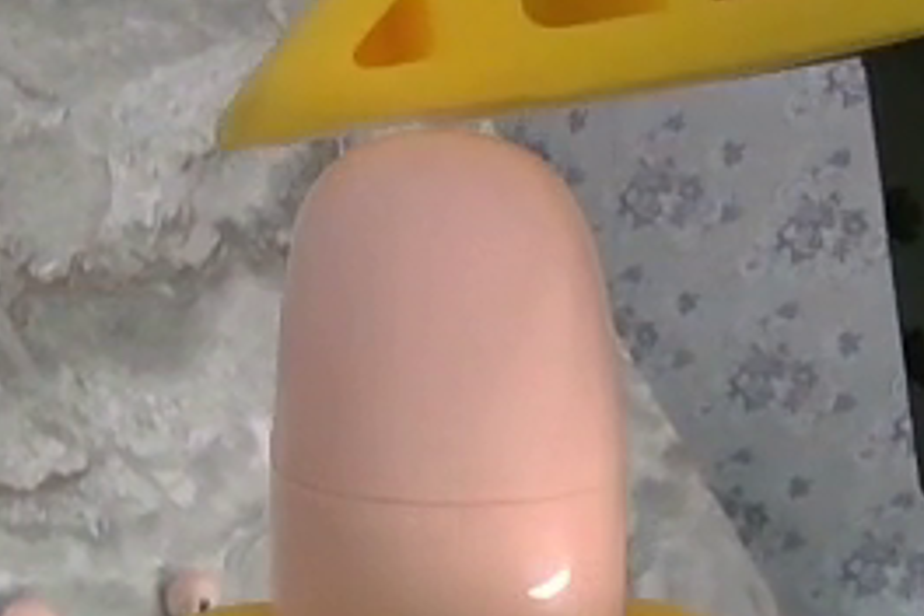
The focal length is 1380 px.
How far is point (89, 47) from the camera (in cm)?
48.6
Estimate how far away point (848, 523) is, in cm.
70.7
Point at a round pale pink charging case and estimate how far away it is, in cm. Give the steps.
Position in the image: (446, 460)
Edges: (271, 507), (628, 507)
Size in the image = 628 - 271 = 357 px
Physical size ≈ 1.9 cm
Distance from the camera = focal length * physical size / size in the image = 1380 * 1.9 / 357 = 7.3 cm
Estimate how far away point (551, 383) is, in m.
0.072
